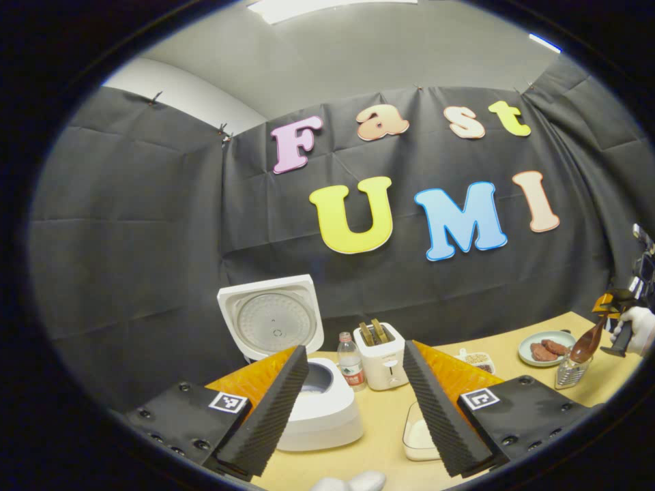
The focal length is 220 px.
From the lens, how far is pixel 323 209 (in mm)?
966

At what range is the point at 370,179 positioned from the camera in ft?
2.964

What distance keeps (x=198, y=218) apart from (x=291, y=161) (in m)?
0.589

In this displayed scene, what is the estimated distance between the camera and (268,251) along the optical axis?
1.044 metres

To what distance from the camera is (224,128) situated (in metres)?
1.217

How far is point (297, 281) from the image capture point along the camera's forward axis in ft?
1.824

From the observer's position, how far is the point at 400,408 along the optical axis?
41.4 cm

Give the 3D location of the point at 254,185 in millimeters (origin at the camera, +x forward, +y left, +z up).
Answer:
(1097, 403, 364)

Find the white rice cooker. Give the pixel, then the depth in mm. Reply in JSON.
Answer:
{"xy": [318, 408], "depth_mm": 304}

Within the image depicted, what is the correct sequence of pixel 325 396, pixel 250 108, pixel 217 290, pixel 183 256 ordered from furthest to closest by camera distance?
pixel 250 108
pixel 217 290
pixel 183 256
pixel 325 396

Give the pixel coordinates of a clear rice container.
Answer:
[417,436]

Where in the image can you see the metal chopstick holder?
(568, 372)

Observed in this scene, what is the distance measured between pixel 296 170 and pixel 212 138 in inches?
27.60

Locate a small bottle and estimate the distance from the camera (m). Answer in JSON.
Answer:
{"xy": [348, 368], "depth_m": 0.562}

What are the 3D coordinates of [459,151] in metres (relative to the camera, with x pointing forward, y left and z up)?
(0.780, -0.591, 0.498)

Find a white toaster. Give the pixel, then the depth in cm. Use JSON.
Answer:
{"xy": [381, 354], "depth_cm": 52.9}

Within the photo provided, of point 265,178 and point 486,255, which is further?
point 265,178

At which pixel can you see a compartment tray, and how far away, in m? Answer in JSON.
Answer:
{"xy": [478, 358], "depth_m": 0.499}

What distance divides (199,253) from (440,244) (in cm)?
111.7

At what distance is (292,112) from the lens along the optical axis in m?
1.091

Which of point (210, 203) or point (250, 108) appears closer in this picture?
point (210, 203)

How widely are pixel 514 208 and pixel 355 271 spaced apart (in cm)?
80.5

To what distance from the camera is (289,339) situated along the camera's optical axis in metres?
0.581
